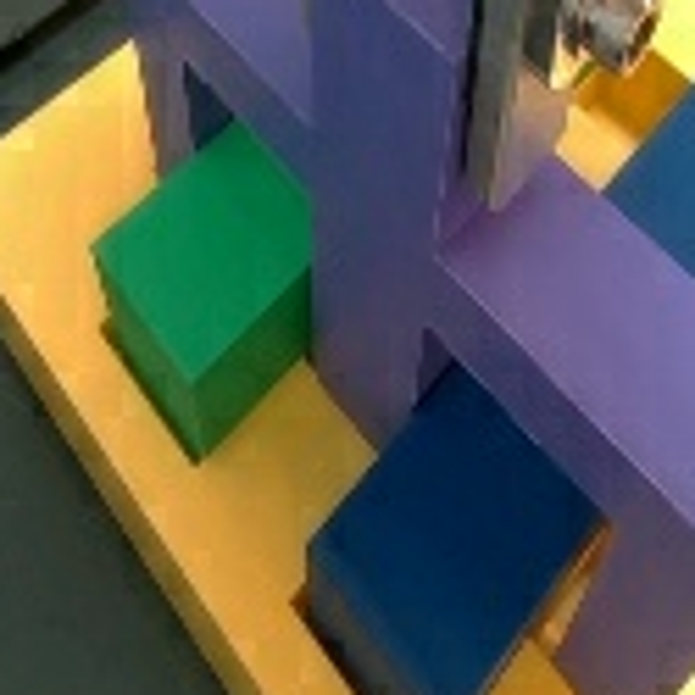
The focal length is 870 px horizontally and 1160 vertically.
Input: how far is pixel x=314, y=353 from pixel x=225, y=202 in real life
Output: 3.4 cm
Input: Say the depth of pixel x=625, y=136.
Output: 28.4 cm
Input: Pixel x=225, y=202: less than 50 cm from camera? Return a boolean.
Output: True
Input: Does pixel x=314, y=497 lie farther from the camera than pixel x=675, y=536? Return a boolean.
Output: True
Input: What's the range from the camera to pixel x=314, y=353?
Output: 21.3 cm
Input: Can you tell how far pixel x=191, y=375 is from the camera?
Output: 18.7 cm
